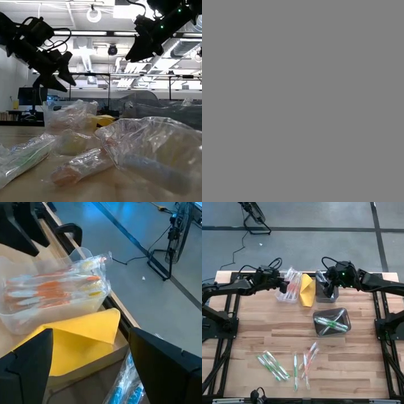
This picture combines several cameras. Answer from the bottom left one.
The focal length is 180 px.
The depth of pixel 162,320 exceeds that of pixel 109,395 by 1.31 metres.
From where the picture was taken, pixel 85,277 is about 0.33 metres away.
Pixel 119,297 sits 1.63 metres from the camera.
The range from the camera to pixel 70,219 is 2.26 metres.
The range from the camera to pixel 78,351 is 0.32 metres.
